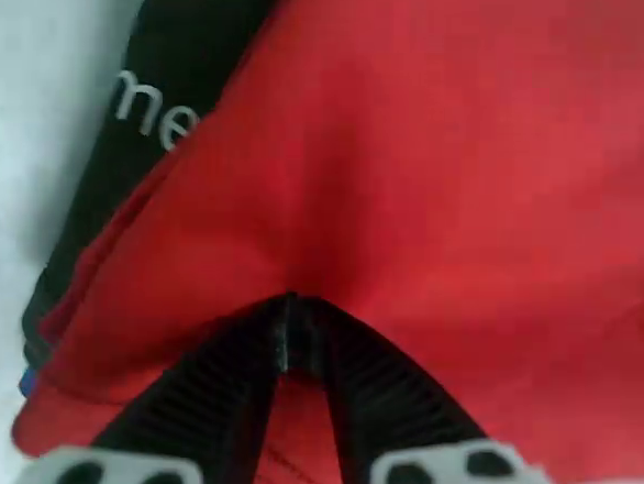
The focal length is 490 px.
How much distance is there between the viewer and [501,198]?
0.459ft

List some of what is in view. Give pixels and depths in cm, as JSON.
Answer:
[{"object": "red shirt", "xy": [431, 169], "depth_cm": 13.5}, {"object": "black shirt", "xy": [156, 125], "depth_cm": 14.2}]

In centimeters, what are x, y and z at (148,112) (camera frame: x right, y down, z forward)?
(-4.9, -3.6, 14.1)

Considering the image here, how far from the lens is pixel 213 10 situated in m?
0.130

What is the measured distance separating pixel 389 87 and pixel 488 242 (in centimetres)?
5.3

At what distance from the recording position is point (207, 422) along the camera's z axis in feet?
0.289

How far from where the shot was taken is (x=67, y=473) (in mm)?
73

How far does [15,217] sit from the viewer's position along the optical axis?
0.181 m

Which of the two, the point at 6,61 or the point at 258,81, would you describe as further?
the point at 6,61

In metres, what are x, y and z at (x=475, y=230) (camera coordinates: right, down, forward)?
(0.044, -0.003, 0.141)

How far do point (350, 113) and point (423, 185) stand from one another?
0.028 metres

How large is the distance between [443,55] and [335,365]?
0.082 meters

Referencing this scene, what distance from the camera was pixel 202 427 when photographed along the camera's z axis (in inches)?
3.43

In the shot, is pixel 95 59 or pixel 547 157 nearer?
pixel 547 157

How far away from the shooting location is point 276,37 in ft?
0.404

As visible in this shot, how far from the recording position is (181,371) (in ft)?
0.338

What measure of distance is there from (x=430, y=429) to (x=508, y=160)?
0.082 m

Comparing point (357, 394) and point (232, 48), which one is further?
point (232, 48)
